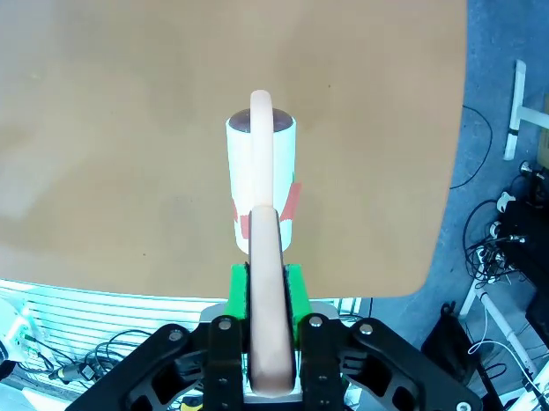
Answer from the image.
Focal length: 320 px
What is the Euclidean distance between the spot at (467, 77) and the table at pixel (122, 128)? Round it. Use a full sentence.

A straight line from the spot at (467, 77) to the table at pixel (122, 128) would be 130 cm long.

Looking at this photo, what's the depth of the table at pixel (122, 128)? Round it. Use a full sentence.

From the look of it, the table at pixel (122, 128) is 38 cm from the camera.

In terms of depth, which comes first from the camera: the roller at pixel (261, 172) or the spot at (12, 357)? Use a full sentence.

The nearer to the camera, of the roller at pixel (261, 172) and the spot at (12, 357), is the roller at pixel (261, 172).

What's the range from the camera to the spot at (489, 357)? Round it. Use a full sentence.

The spot at (489, 357) sits 178 cm from the camera.

